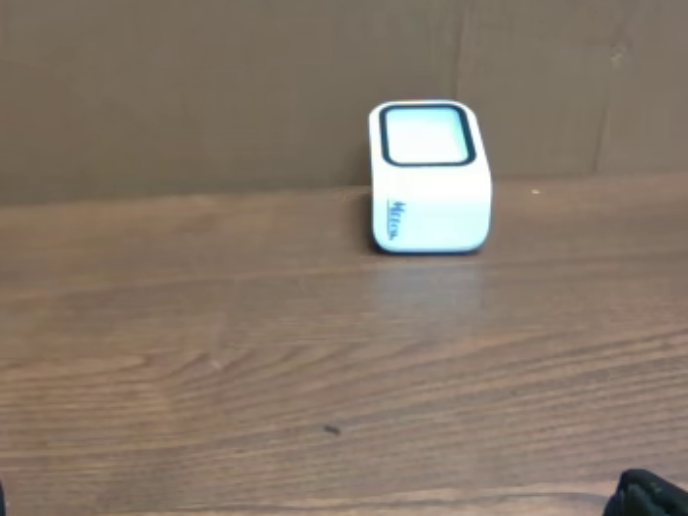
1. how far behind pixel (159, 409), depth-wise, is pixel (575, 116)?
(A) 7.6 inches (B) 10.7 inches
(B)
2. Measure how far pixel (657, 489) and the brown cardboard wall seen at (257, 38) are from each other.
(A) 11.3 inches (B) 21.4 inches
(B)
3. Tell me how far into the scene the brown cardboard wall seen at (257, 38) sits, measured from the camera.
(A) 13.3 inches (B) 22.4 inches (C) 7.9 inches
(B)
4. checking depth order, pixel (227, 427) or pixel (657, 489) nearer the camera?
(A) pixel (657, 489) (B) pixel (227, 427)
(A)
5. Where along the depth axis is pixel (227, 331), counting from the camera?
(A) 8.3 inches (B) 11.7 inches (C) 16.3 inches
(C)
